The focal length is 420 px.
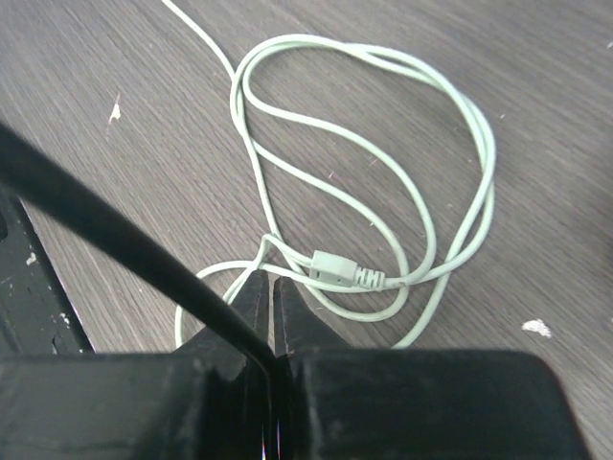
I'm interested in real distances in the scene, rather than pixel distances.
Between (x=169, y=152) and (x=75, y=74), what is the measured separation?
0.12m

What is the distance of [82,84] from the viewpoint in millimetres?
299

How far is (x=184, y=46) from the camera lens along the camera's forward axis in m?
0.28

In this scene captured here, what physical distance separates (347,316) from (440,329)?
4.1 centimetres

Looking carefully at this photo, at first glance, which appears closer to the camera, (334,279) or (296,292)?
(296,292)

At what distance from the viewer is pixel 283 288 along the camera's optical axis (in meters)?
0.12

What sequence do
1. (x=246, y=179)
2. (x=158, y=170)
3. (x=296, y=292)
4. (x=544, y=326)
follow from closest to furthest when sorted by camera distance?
(x=296, y=292) < (x=544, y=326) < (x=246, y=179) < (x=158, y=170)

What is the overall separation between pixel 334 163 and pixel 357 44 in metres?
0.07

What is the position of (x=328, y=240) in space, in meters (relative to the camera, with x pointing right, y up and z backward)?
(0.011, -0.005, -0.213)

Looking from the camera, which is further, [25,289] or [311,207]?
[25,289]

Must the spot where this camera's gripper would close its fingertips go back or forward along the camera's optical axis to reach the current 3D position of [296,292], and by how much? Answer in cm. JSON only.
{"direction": "back", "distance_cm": 2.4}

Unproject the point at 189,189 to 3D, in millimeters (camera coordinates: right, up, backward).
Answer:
(-71, 25, -247)

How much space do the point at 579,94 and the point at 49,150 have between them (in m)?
0.33

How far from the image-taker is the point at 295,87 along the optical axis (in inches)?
9.47

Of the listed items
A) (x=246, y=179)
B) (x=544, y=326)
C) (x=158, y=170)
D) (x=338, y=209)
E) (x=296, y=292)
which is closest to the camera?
(x=296, y=292)

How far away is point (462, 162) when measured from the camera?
20.2 cm

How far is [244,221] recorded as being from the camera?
23.0cm

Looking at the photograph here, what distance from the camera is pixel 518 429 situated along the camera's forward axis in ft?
0.10

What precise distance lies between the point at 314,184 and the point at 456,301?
0.277ft

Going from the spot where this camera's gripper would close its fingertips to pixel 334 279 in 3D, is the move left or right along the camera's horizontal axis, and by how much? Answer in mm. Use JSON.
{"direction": "right", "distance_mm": 27}

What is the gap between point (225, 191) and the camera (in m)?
0.24

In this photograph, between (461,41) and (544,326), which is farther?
(461,41)

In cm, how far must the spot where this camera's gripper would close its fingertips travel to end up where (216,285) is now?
8.6

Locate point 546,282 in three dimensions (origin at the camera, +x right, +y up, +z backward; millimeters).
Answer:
(101, -22, -181)

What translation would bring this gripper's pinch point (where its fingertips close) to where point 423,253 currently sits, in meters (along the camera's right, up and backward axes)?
(0.067, 0.009, -0.048)

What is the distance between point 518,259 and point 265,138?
0.14 m

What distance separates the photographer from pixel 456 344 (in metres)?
0.18
